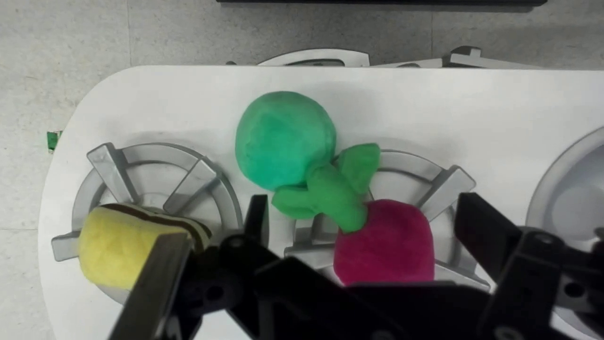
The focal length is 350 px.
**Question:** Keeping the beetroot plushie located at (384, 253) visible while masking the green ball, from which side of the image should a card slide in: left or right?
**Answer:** Left.

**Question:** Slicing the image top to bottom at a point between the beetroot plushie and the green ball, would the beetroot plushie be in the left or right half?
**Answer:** Right.

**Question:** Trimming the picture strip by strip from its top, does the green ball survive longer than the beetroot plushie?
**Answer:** No.

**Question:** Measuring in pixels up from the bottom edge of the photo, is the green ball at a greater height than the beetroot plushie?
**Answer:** Yes.

